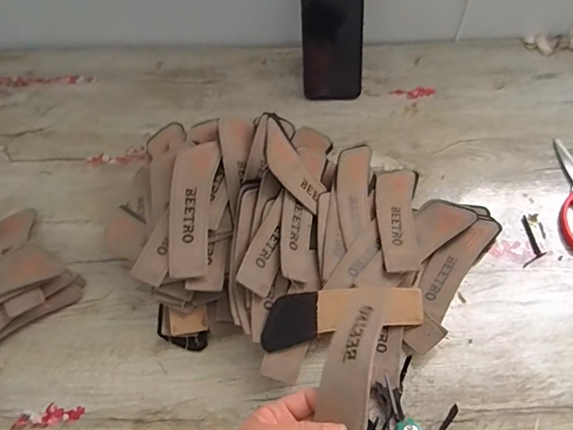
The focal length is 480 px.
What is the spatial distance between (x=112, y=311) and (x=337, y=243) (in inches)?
10.35

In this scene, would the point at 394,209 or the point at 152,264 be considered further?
the point at 394,209

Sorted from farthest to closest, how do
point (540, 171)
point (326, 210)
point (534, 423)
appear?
point (540, 171), point (326, 210), point (534, 423)

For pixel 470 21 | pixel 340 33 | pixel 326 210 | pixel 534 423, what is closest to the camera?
pixel 534 423

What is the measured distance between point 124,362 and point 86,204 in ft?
0.767

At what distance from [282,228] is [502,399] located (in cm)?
28.4

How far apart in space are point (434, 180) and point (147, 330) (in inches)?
15.58

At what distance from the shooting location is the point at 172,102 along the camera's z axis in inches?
29.30

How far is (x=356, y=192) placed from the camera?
573mm

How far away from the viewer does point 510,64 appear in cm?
75.1

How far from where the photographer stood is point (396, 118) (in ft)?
2.268

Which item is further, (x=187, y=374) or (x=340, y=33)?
(x=340, y=33)

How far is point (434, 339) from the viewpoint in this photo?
0.468 m

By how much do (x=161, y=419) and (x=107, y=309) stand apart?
14.4 cm

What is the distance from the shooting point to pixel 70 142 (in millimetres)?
708

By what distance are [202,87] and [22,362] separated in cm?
45.4

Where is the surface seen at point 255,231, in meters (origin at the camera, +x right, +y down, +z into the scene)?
(-0.032, 0.019, 0.502)

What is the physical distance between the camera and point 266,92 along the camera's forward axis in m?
0.746

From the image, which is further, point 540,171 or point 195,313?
point 540,171

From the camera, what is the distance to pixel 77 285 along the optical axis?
21.60 inches

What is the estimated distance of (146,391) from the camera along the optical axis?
482mm

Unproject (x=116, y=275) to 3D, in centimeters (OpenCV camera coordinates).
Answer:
(-19.8, 7.3, 56.6)

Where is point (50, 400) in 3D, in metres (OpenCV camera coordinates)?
(-0.241, 0.191, 0.485)
